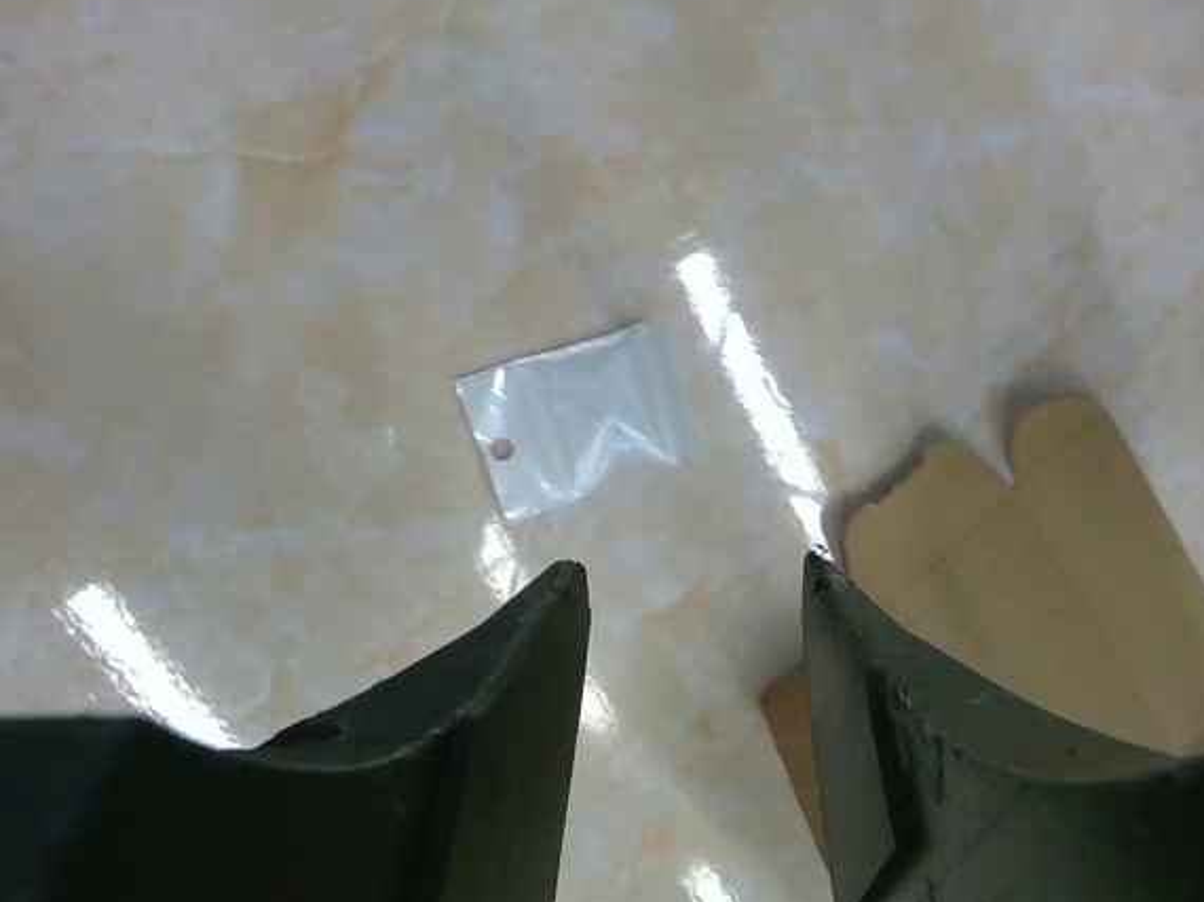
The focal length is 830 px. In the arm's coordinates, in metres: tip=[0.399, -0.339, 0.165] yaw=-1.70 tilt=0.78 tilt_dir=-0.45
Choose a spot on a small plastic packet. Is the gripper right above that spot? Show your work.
Small plastic packet: pixel (594, 408)
Where the gripper would land: (569, 473)
Error right in the image: about 0.009 m
Error up in the image: about 0.022 m
Image right, in the arm's axes = (cos(yaw), sin(yaw)) = (cos(-1.70), sin(-1.70)) = (-0.129, -0.992)
Image up, in the arm's axes = (-sin(yaw), cos(yaw)) = (0.992, -0.129)
Move = error right * image right + error up * image up = 0.009 * (-0.129, -0.992) + 0.022 * (0.992, -0.129) = (0.021, -0.012) m
Target = tip + move = (0.399, -0.339) + (0.021, -0.012) = (0.420, -0.351) m
Distance to move = sqrt(0.021^2 + (-0.012)^2) = 0.024 m
Lined up (within 0.02 m)? 0.024 >= 0.02, so no
